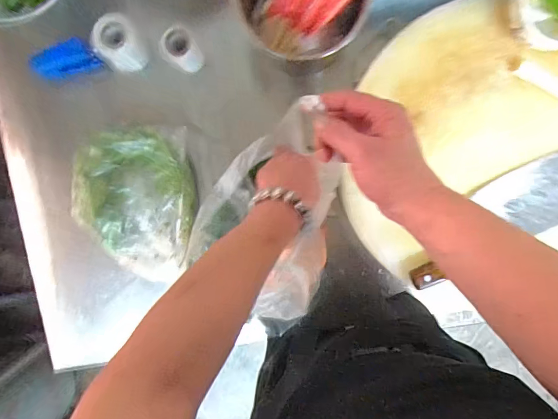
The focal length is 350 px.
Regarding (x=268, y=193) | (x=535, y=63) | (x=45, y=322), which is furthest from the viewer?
(x=45, y=322)

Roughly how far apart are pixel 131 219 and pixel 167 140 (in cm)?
13.6

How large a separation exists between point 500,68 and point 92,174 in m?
0.614

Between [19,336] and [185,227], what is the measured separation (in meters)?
0.881

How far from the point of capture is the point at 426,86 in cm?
51.3

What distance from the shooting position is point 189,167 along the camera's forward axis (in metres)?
0.569

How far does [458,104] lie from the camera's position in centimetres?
52.1

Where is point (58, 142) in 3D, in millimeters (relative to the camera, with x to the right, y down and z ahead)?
(-481, -147, 770)

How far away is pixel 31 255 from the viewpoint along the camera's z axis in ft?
2.076

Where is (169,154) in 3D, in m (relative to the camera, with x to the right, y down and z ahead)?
(-0.171, -0.086, 0.553)

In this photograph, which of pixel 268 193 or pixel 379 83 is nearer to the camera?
pixel 268 193

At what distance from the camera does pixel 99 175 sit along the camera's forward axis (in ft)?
1.758

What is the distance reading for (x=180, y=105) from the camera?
577 millimetres

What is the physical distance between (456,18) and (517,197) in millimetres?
270

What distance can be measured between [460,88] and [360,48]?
0.171 meters

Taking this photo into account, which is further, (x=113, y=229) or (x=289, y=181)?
(x=113, y=229)

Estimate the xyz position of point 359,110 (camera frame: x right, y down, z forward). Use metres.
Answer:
(0.076, -0.093, 0.334)

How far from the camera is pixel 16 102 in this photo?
65.9cm

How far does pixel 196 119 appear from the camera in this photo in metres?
0.593

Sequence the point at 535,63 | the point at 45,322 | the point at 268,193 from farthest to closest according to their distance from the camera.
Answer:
the point at 45,322 → the point at 535,63 → the point at 268,193

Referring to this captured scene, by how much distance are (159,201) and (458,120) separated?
0.474 meters

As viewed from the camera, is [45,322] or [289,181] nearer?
[289,181]

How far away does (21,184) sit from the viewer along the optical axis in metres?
0.643
